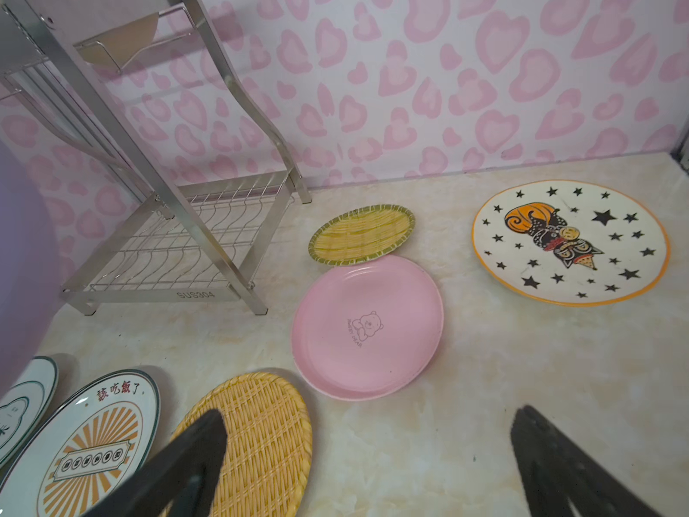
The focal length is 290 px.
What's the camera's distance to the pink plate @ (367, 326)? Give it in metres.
It's 0.387 m away.
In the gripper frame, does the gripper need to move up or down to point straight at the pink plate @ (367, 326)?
Shift down.
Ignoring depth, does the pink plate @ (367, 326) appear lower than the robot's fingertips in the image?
No.
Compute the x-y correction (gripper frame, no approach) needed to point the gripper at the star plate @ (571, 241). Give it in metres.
Shift 0.275 m to the right and 0.066 m down.
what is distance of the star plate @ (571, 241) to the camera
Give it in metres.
The depth is 0.391 m.
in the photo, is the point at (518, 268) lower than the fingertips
No.
